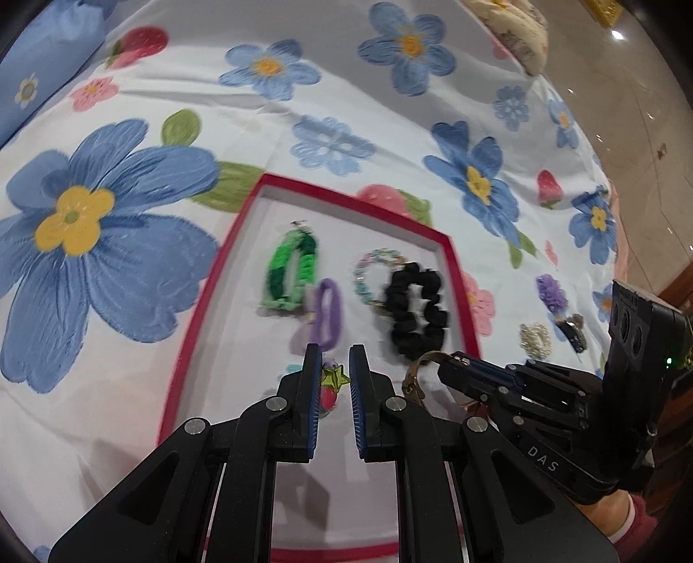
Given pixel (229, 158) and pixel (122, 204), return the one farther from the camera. pixel (229, 158)
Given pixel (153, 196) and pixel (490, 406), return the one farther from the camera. pixel (153, 196)
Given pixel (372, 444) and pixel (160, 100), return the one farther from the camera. pixel (160, 100)
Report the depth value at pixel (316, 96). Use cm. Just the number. 31.1
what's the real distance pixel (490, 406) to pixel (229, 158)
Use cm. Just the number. 30.2
